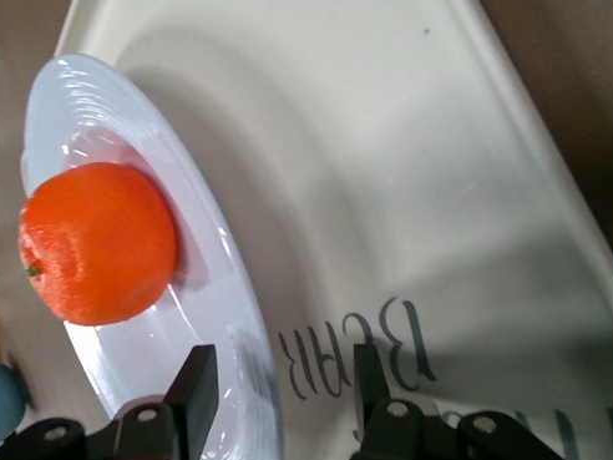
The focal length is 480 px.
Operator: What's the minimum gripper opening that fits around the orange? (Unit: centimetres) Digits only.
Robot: 6.5
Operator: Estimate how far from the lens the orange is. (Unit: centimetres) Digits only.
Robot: 19.6
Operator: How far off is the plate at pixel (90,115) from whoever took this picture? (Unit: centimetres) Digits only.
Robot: 20.7
